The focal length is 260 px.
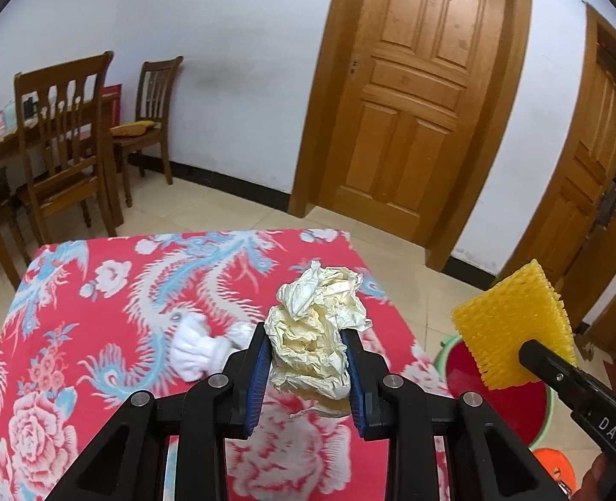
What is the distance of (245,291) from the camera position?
327mm

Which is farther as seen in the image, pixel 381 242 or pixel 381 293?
pixel 381 242

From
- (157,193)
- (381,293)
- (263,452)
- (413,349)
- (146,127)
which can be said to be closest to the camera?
(263,452)

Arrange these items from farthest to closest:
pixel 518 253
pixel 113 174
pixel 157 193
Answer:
pixel 157 193 > pixel 518 253 > pixel 113 174

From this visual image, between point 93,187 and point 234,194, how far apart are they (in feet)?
3.156

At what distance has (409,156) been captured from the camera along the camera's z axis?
137.7 centimetres

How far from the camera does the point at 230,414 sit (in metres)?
0.064

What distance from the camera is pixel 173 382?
8.24 inches

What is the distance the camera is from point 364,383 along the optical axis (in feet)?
0.250

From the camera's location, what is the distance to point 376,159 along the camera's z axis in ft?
4.796

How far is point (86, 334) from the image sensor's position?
21.4cm

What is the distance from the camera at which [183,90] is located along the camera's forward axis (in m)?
1.401

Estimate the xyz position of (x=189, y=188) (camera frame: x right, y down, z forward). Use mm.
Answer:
(-823, -437, 1680)

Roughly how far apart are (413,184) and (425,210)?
0.179 meters

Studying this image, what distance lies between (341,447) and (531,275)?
0.682ft

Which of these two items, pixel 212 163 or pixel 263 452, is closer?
pixel 263 452

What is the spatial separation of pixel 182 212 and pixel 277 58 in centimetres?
103.4

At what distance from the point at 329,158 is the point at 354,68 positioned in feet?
1.912

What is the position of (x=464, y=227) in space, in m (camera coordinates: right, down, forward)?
(0.840, -0.129, 1.250)

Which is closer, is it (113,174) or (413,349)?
(413,349)

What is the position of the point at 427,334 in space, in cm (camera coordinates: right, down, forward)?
(52.2, 36.2, 103.5)

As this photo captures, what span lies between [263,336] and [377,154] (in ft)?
5.025

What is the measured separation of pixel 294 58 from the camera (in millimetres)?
1122
